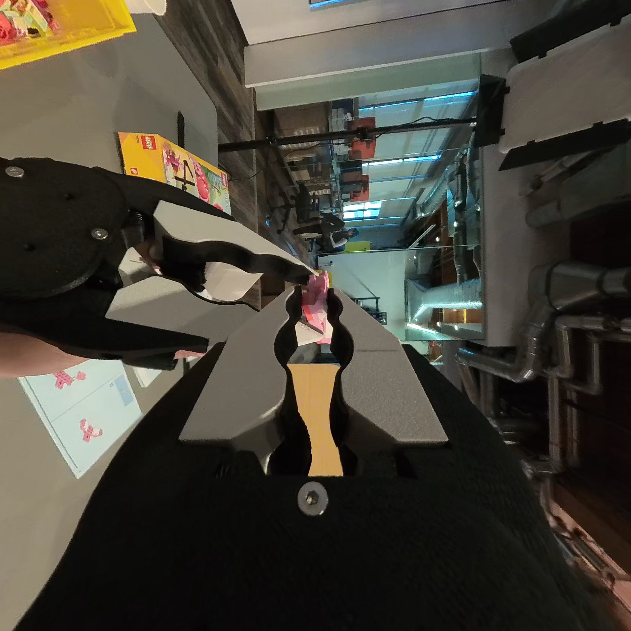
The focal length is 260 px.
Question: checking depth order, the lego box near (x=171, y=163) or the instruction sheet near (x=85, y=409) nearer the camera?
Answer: the instruction sheet

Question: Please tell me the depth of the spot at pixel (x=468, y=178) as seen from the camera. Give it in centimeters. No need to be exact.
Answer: 352 centimeters

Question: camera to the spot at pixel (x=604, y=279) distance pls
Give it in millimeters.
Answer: 1897 millimeters

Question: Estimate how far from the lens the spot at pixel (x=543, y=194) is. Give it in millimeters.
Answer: 2525 millimeters

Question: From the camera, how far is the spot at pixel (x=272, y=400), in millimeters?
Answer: 74 millimeters

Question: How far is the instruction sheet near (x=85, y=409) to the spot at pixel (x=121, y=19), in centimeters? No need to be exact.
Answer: 53 centimeters

